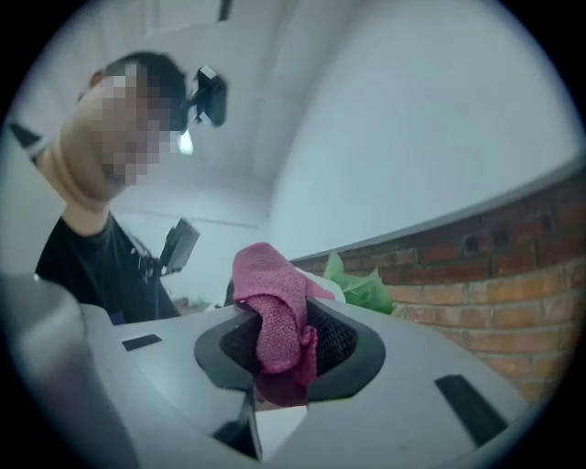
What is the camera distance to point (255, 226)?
262.0cm

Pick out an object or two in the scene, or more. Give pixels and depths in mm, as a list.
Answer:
- cloth (272, 311): 75 mm

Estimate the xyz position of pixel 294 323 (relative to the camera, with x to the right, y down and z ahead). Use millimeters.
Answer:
(2, 57, 76)

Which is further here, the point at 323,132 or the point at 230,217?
the point at 230,217

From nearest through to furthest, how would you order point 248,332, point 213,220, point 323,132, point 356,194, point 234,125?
point 248,332
point 356,194
point 323,132
point 234,125
point 213,220

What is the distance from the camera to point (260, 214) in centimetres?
269.3

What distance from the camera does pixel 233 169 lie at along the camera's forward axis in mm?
2606

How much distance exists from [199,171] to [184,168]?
0.387 metres

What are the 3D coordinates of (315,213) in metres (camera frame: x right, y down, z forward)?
(0.132, -0.099, 0.742)

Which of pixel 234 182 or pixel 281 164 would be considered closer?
pixel 281 164

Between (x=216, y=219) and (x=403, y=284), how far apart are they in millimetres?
2766

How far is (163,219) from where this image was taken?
212.7cm

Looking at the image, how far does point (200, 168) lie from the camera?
8.272 ft

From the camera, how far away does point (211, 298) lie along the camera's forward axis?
6.824ft

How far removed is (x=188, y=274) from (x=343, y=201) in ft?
8.868

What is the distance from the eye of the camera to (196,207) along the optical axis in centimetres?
236.0

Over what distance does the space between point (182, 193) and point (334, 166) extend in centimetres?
300.4

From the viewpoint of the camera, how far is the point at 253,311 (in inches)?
2.97
